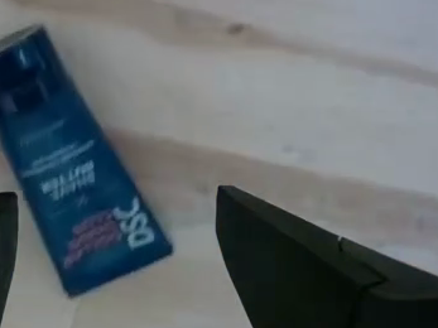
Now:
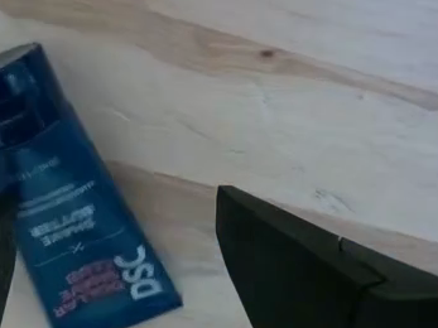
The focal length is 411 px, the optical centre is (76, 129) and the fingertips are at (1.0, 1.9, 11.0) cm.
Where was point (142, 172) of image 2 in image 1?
[134, 133]
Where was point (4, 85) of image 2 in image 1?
[15, 60]
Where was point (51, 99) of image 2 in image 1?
[54, 72]
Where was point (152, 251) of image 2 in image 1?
[145, 203]
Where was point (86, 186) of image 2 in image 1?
[87, 145]
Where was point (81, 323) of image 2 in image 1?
[85, 271]
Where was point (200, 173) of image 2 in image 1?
[185, 133]
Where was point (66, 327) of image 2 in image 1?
[72, 276]
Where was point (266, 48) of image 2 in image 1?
[236, 24]
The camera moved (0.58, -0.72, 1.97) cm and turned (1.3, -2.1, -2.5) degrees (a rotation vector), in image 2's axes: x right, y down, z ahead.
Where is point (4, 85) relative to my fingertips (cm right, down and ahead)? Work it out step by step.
Same point in image 1: (15, 60)
Lens distortion: small
With the camera's turn undone = (15, 60) rotated by (-1.3, 2.1, 2.5) degrees = (33, 68)
Shift in x = 33 − 4 = 29 px
Pixels from centre = 33 − 76 = -43 px
Depth = (focal length × move right − pixels from centre × move ahead) ÷ shift = (411 × 0.58 − (-43) × 1.97) ÷ 29 = (238.38 − (-84.71)) ÷ 29 = 323.09 ÷ 29 = 11.1 cm
Right of the camera = (x − centre x) × depth ÷ focal length = (4 − 76) × 11.1 ÷ 411 = -1.9 cm
Down from the camera = (y − centre y) × depth ÷ focal length = (85 − 129) × 11.1 ÷ 411 = -1.2 cm
From the fingertips = (right, down, depth) − fingertips = (-1.9, -1.2, 11.1) − (1.0, 1.9, 11.0) = (-2.9, -3.1, 0.1) cm
If I closed now, would that point be between the fingertips? no
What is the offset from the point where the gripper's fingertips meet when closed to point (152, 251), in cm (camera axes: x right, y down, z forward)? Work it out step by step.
Same point in image 1: (145, 203)
Lens distortion: small
With the camera's turn undone = (145, 203) rotated by (-1.3, 2.1, 2.5) degrees = (157, 217)
Shift in y = 217 − 251 = -34 px
Pixels from centre = 217 − 129 = 88 px
Depth = (focal length × move down − pixels from centre × move ahead) ÷ shift = (411 × (-0.72) − 88 × 1.97) ÷ (-34) = (-295.92 − 173.36) ÷ (-34) = -469.28 ÷ (-34) = 13.8 cm
Right of the camera = (x − centre x) × depth ÷ focal length = (152 − 76) × 13.8 ÷ 411 = 2.6 cm
Down from the camera = (y − centre y) × depth ÷ focal length = (251 − 129) × 13.8 ÷ 411 = 4.1 cm
From the fingertips = (right, down, depth) − fingertips = (2.6, 4.1, 13.8) − (1.0, 1.9, 11.0) = (1.6, 2.2, 2.8) cm
If I closed now, would that point be between the fingertips? no
